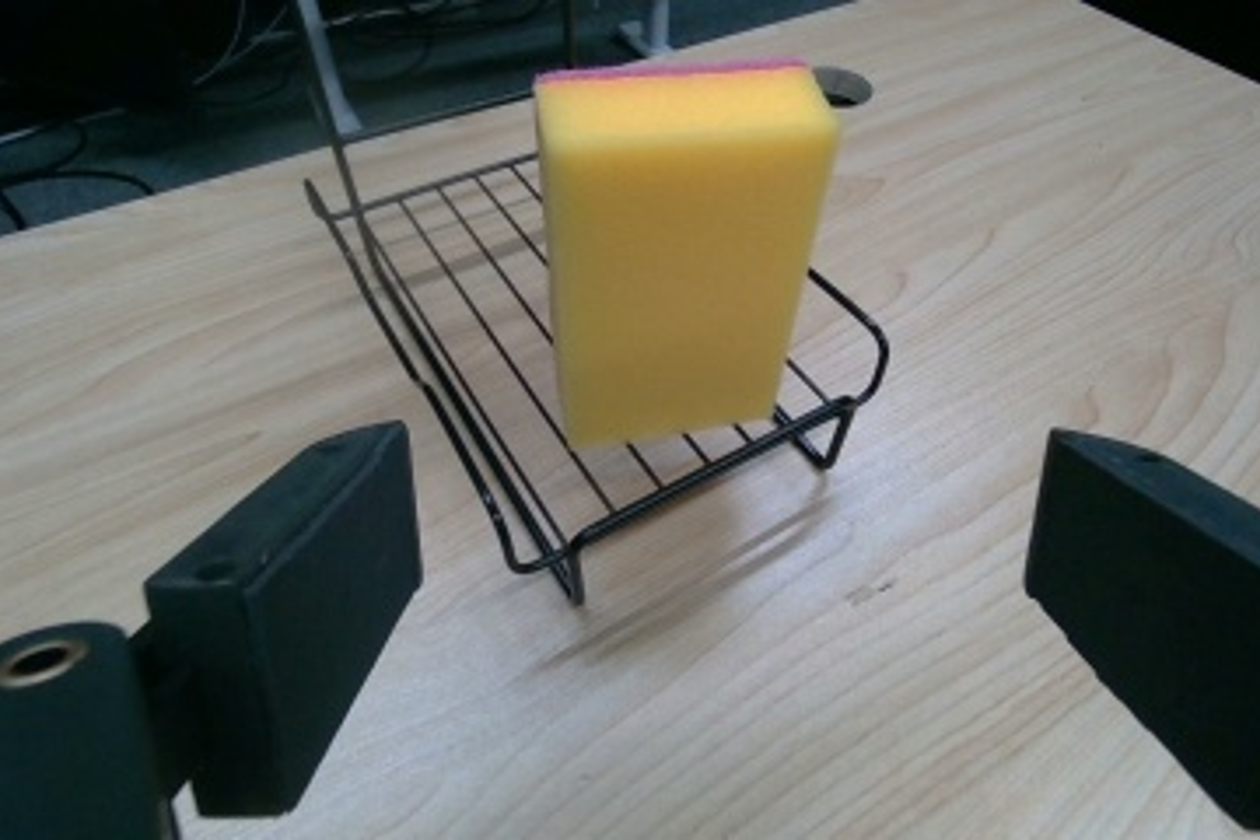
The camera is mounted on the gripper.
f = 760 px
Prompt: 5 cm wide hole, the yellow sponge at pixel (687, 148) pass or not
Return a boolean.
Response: False

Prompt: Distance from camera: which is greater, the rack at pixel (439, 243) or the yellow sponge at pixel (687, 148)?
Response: rack

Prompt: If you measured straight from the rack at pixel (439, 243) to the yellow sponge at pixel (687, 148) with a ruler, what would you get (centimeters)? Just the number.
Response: 21.9

